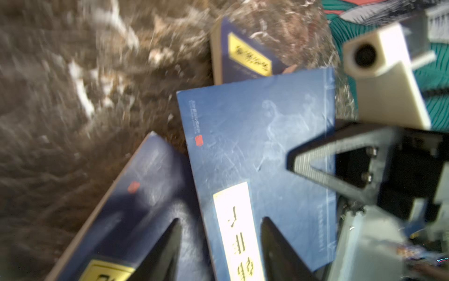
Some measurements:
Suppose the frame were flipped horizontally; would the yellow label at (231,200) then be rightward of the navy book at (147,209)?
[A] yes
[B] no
[B] no
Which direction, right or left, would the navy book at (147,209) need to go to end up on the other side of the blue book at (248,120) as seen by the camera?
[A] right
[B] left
[A] right
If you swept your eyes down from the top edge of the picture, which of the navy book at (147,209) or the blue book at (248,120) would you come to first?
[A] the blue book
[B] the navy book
[A] the blue book
